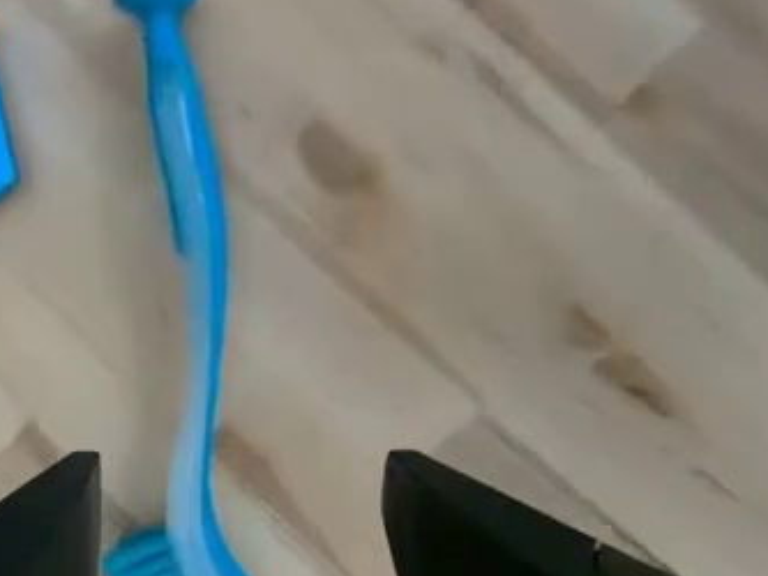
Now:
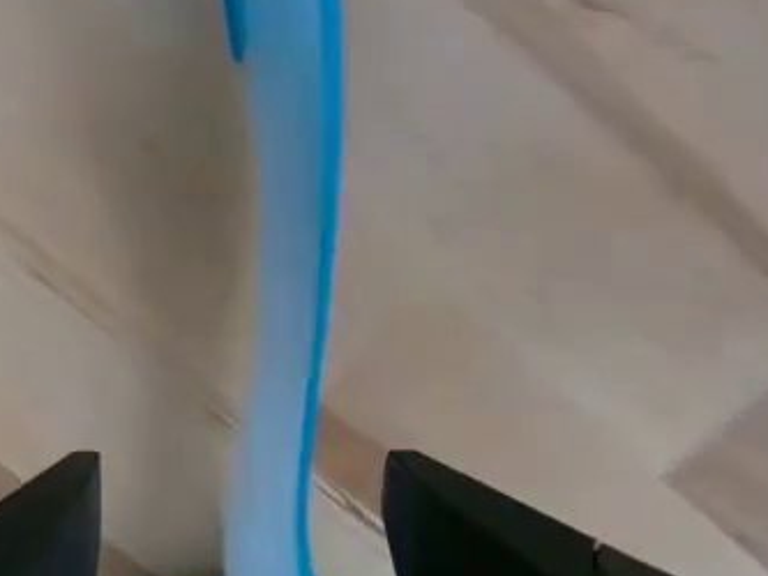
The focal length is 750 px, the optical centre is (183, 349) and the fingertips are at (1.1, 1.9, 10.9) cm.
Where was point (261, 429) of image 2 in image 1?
[189, 430]
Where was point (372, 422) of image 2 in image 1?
[249, 434]
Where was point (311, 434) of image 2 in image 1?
[210, 440]
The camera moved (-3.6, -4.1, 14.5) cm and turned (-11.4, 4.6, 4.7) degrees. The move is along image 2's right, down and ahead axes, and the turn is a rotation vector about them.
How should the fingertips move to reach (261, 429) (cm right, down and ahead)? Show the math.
Match in image 1: (189, 430)
Lens distortion: small
With the camera's turn undone = (189, 430) rotated by (11.4, -4.6, -4.7) degrees = (129, 282)
Shift in y = 282 - 429 = -147 px
Pixels from centre = 282 - 349 = -67 px
Depth = (focal length * move down - pixels from centre * move ahead) / shift = (750 * (-4.1) - (-67) * 14.5) / (-147) = (-3075 - (-971.5)) / (-147) = -2103.5 / (-147) = 14.3 cm
Right of the camera = (x - centre x) * depth / focal length = (261 - 183) * 14.3 / 750 = 1.5 cm
Down from the camera = (y - centre y) * depth / focal length = (429 - 349) * 14.3 / 750 = 1.5 cm
From the fingertips = (right, down, depth) - fingertips = (1.5, 1.5, 14.3) - (1.1, 1.9, 10.9) = (0.4, -0.4, 3.4) cm
Between the fingers? no
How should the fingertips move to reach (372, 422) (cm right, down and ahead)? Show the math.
Match in image 1: (249, 434)
Lens distortion: small
With the camera's turn undone = (249, 434) rotated by (11.4, -4.6, -4.7) degrees = (189, 281)
Shift in x = 189 - 372 = -183 px
Pixels from centre = 189 - 183 = 6 px
Depth = (focal length * move right - pixels from centre * move ahead) / shift = (750 * (-3.6) - 6 * 14.5) / (-183) = (-2700 - 87) / (-183) = -2787 / (-183) = 15.2 cm
Right of the camera = (x - centre x) * depth / focal length = (372 - 183) * 15.2 / 750 = 3.8 cm
Down from the camera = (y - centre y) * depth / focal length = (422 - 349) * 15.2 / 750 = 1.5 cm
From the fingertips = (right, down, depth) - fingertips = (3.8, 1.5, 15.2) - (1.1, 1.9, 10.9) = (2.7, -0.4, 4.3) cm
Between the fingers? no
